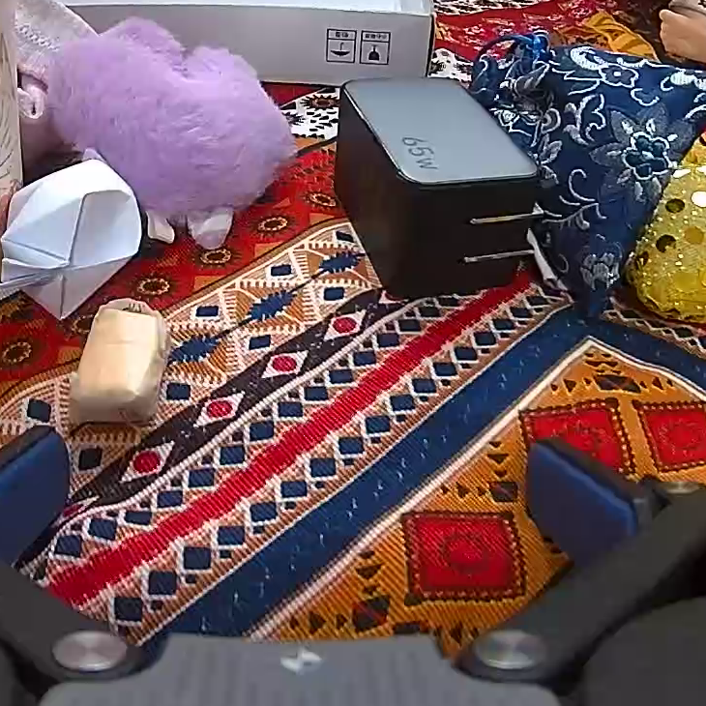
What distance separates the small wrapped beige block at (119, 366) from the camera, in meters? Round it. It's roughly 0.16m from the lens.
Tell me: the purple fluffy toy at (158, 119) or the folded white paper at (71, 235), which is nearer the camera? The folded white paper sits closer.
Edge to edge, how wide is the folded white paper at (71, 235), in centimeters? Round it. Probably around 4cm.
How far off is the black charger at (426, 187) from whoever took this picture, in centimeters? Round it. Estimated at 18cm.
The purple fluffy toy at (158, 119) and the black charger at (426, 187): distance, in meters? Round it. 0.08m or so.
